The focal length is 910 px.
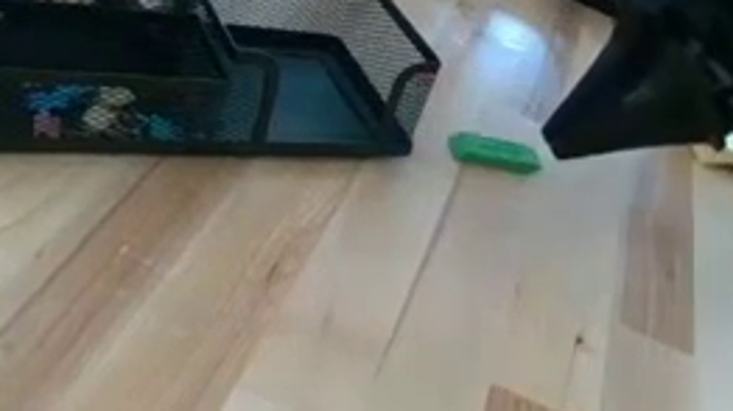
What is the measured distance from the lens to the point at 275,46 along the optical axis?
50.2 cm

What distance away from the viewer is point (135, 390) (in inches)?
11.78

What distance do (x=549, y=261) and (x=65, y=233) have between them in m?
0.22

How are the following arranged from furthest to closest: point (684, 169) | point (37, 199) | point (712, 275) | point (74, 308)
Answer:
point (684, 169) > point (712, 275) > point (37, 199) > point (74, 308)

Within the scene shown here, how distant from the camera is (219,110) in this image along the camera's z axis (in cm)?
40.7

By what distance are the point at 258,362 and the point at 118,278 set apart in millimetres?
61

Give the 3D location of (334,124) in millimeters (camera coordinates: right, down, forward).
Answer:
(-15, -39, 459)

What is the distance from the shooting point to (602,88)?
0.44 m

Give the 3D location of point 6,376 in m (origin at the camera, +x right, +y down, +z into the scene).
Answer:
(-0.114, 0.055, 0.288)

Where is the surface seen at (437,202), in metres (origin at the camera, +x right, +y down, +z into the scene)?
(0.035, 0.000, 0.442)

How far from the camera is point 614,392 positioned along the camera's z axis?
374 millimetres

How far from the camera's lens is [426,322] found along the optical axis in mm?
370

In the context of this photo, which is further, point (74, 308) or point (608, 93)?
point (608, 93)

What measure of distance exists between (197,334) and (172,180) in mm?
88

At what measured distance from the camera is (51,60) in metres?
0.40

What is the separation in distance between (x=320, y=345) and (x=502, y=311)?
9.3 cm

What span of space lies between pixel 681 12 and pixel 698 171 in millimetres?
174

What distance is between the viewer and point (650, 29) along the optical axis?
42.7cm

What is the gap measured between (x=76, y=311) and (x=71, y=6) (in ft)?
0.53

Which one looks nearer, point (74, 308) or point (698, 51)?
point (74, 308)

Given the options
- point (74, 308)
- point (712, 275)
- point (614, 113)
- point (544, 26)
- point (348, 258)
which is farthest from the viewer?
point (544, 26)

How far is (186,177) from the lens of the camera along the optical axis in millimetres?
396

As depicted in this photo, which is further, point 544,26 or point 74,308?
point 544,26
